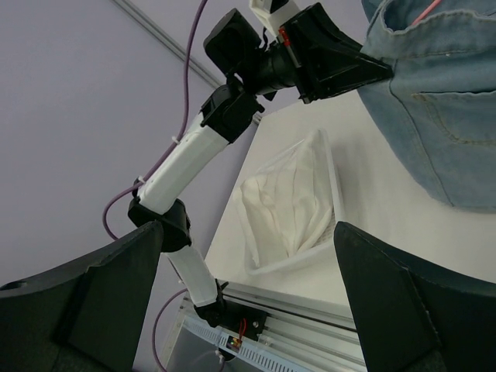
<question>By how much, and which way, is the denim garment seen at [435, 111] off to the side of the gripper? Measure in centimeters. Answer in JSON. Positive means right.</question>
<answer>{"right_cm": 20.6}</answer>
<question>How much more forward travel do the fingers need to be level with the denim garment seen at [435, 111]? Measure in centimeters. Answer in JSON.</question>
<answer>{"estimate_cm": 19.8}</answer>
